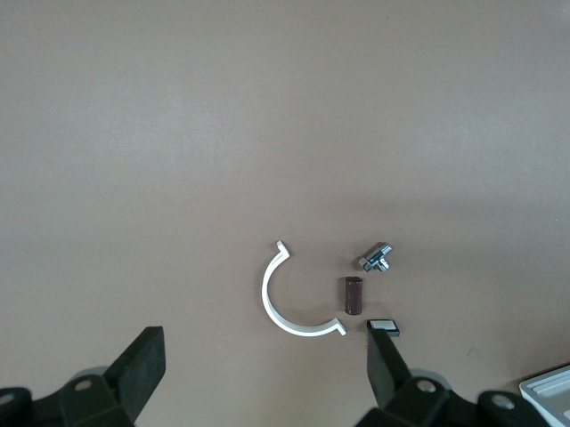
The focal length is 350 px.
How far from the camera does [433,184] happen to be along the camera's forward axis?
1.929 ft

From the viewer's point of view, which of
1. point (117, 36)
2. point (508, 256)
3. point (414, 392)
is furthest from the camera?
point (508, 256)

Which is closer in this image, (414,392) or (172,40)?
(414,392)

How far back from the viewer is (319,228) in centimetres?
59.7

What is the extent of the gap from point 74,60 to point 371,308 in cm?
64.9

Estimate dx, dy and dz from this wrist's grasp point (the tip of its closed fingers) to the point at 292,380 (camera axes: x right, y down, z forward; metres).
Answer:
(0.019, 0.242, 0.478)

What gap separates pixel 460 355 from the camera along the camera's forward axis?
640 mm

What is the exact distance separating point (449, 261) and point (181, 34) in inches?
23.28

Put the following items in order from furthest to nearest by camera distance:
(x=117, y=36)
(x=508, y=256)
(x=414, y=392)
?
(x=508, y=256), (x=117, y=36), (x=414, y=392)

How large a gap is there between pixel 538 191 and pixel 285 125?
452 millimetres

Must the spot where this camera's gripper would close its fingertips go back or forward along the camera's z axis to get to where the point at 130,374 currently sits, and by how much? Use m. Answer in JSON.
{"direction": "back", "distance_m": 0.046}

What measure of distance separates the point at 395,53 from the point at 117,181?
19.91 inches

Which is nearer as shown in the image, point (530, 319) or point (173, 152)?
point (173, 152)

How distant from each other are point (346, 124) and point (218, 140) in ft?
0.696

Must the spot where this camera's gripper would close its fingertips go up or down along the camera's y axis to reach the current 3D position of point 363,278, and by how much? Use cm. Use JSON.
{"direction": "down", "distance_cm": 4.7}

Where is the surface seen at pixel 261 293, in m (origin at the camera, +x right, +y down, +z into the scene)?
(-0.047, 0.135, 0.614)

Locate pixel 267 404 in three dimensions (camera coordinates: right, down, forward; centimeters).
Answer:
(-3.8, 35.4, 64.9)

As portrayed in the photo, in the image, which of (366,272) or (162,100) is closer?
(162,100)

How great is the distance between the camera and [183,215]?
59.0 cm

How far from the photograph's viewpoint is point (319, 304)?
0.619 m

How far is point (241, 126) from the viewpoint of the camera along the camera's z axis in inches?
22.35

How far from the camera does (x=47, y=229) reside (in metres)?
0.589

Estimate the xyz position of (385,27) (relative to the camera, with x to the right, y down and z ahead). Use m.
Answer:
(0.155, -0.304, 0.547)

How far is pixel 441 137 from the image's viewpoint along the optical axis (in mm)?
575

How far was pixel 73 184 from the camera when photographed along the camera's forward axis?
1.897ft

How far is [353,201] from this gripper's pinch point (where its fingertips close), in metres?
0.452

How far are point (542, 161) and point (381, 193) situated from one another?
0.923 ft
